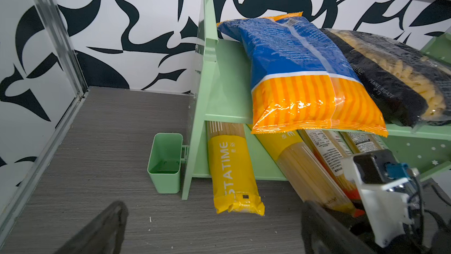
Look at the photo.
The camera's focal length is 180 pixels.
> What's the distance between the gripper's fingertips and the yellow pack at (232, 170)? (in meters)
approx. 0.219 meters
> Exercise: find the lateral displacement from the fingertips to the black bag at (383, 85). (in meters)
0.253 meters right
